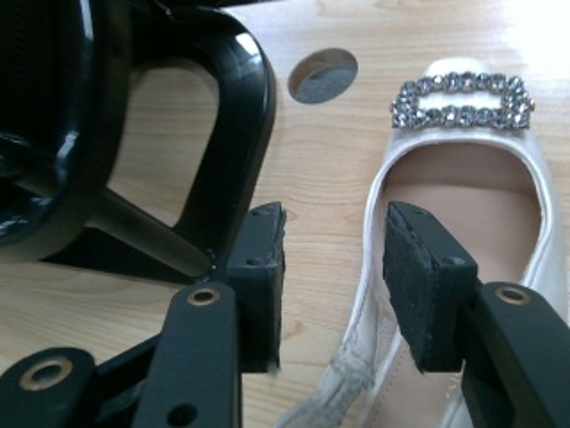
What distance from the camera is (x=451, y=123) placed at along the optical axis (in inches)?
6.19

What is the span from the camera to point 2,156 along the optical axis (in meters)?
0.12

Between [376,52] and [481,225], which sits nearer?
[481,225]

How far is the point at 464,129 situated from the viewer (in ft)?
0.52

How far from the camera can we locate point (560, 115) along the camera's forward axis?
0.19m

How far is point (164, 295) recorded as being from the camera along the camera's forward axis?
23.4 cm

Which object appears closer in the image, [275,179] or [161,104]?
[275,179]

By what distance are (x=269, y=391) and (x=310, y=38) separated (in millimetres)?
239

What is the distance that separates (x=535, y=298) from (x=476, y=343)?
1.3cm

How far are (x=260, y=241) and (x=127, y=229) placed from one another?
0.10 meters

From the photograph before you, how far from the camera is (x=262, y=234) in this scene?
0.09m

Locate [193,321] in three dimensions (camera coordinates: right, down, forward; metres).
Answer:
(-0.015, 0.018, 0.065)

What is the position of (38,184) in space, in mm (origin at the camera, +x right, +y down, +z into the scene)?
(-82, -10, 133)

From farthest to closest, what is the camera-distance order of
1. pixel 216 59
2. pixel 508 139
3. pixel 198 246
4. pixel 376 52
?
pixel 216 59
pixel 376 52
pixel 198 246
pixel 508 139

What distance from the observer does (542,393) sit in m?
0.05

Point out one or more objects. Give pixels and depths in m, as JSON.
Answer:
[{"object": "rhinestone buckle", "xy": [464, 100], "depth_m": 0.159}, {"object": "white flat shoe", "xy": [469, 204], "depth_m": 0.178}]

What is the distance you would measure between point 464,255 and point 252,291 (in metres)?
0.04

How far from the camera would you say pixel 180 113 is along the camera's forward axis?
30.5 cm
